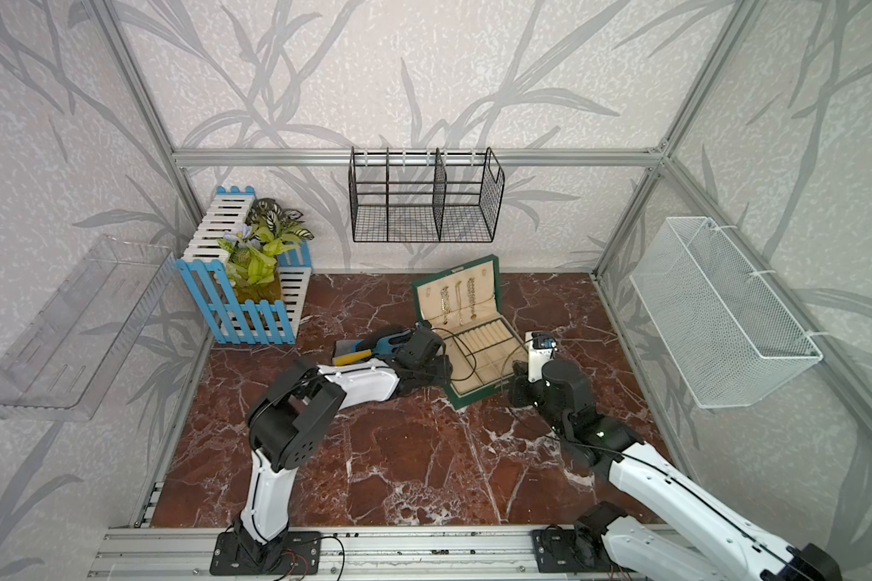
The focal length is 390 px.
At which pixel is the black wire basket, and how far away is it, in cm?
(397, 196), 107.5 cm
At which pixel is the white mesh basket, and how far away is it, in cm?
(736, 345), 63.5 cm
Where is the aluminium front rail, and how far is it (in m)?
(151, 554), 0.763 m
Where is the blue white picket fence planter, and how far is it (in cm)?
(203, 269), 86.7 cm
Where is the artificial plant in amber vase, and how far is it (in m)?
(254, 249), 0.899 m
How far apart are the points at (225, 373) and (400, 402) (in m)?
0.457
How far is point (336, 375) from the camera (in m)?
0.578
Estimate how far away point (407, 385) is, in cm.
72.9
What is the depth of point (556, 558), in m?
0.739
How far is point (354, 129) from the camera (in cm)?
93.5
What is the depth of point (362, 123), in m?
0.923
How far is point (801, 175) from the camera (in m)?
0.665
